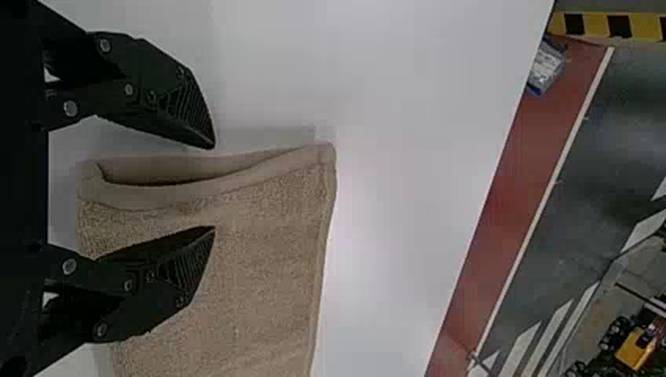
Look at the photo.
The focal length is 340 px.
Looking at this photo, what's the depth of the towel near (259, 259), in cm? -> Its depth is about 27.6 cm.
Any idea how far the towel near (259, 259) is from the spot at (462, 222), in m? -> 0.267 m
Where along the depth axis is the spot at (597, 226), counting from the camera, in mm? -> Around 3957 mm.
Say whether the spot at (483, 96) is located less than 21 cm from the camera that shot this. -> No.
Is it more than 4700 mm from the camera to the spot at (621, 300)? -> Yes.
